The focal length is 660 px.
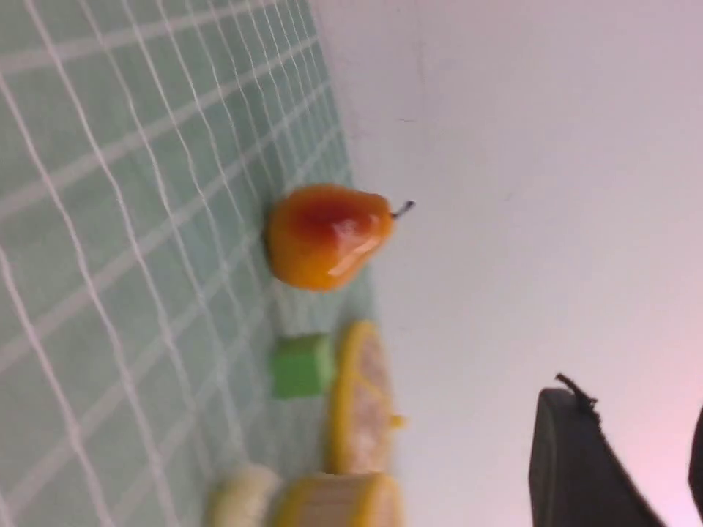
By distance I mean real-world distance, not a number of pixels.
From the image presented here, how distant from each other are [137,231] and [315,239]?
16.0cm

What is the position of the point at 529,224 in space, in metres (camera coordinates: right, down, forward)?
(0.208, -0.046, 0.762)

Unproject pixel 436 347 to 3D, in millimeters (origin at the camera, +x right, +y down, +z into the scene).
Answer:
(109, 109, 848)

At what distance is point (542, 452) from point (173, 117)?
298mm

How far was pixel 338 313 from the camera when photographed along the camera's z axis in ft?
2.200

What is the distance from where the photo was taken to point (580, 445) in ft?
0.306

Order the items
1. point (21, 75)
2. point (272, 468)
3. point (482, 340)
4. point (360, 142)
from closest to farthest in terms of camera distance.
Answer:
1. point (21, 75)
2. point (272, 468)
3. point (360, 142)
4. point (482, 340)

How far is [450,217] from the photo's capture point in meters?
0.777

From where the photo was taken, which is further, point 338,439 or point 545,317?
point 545,317

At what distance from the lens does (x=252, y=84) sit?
48.8cm

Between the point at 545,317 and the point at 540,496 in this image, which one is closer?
the point at 540,496

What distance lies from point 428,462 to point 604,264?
0.372 metres

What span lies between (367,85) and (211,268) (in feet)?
1.370

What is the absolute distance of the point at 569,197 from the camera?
740mm

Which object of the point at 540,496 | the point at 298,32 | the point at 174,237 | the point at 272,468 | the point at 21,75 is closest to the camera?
the point at 540,496

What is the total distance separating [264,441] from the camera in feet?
1.487

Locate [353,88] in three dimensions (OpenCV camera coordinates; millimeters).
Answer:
(2, -195, 738)

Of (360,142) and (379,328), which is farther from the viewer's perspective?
(379,328)

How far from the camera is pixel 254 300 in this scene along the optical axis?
1.473 feet

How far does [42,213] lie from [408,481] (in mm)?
794

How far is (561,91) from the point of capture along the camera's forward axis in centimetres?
69.5

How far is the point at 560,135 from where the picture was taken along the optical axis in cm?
71.5

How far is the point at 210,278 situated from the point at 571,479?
0.315 metres
